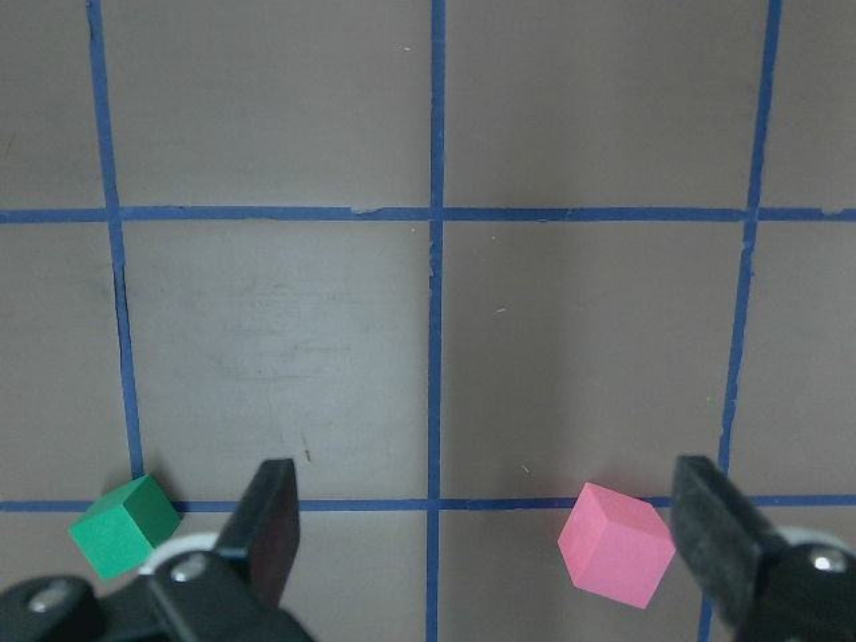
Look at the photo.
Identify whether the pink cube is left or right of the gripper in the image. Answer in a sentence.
It's right for the pink cube.

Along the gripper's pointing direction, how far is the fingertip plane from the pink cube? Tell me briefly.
About 26.7 cm along the axis.

